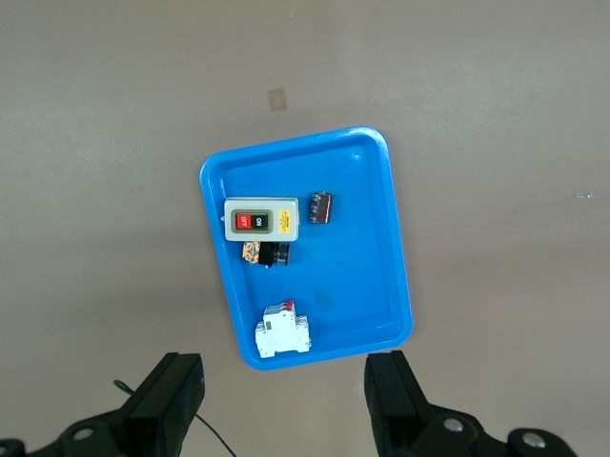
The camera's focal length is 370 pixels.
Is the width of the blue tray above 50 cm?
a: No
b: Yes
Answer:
a
